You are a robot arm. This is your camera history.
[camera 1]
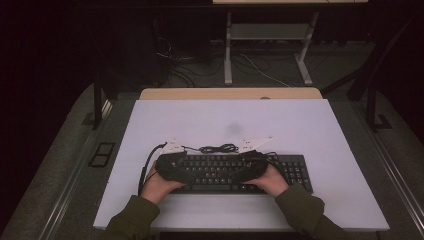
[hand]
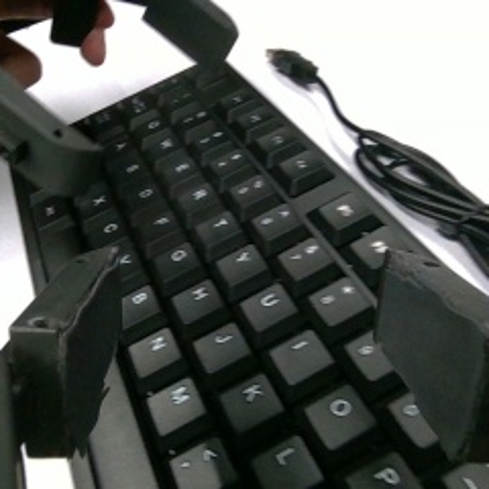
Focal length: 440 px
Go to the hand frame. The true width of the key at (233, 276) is 15 millimetres.
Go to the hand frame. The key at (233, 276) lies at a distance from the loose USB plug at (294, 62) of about 147 millimetres.
